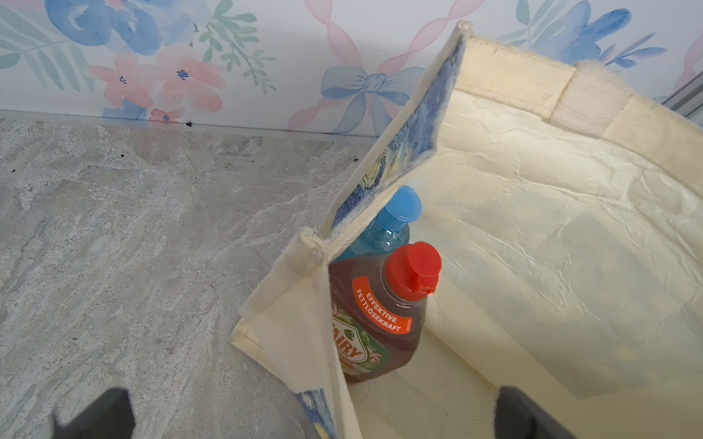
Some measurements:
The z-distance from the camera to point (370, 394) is 38 centimeters.
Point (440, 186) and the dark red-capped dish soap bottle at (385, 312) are 11 centimeters apart.
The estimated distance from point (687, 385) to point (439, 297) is 19 centimeters.
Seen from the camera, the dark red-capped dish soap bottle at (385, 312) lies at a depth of 25 centimeters.
